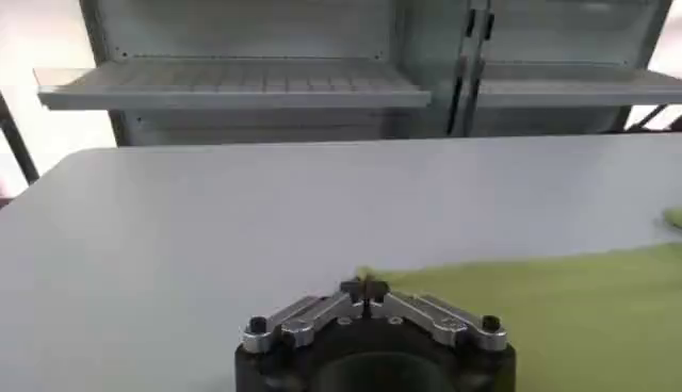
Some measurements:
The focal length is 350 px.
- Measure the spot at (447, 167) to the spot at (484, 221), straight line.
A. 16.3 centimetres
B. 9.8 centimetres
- B.
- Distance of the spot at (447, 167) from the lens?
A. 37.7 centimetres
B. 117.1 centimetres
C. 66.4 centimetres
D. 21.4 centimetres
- A.
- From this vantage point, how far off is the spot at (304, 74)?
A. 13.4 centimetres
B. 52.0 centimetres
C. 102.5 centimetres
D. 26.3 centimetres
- C.
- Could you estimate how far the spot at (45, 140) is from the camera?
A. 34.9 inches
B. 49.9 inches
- B.
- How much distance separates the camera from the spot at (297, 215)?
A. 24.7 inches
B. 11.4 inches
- B.
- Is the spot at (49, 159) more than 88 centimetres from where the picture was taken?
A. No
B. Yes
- B.
